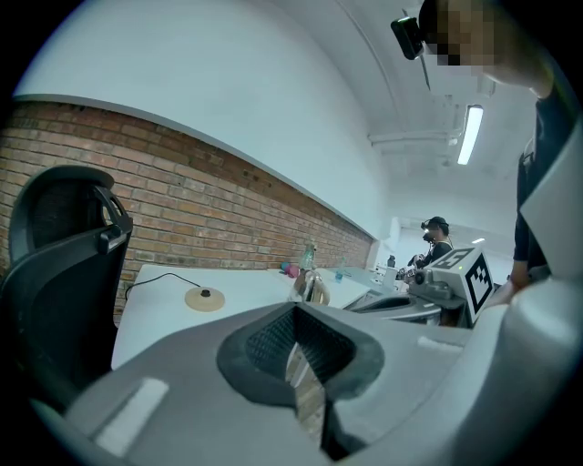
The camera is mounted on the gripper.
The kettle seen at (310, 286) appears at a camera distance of 58.6 centimeters.
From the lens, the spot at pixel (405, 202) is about 273.5 centimeters away.
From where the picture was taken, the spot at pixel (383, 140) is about 172.6 centimeters away.
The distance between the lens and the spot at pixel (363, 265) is 288.6 centimeters.
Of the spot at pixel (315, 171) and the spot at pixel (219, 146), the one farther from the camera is the spot at pixel (315, 171).
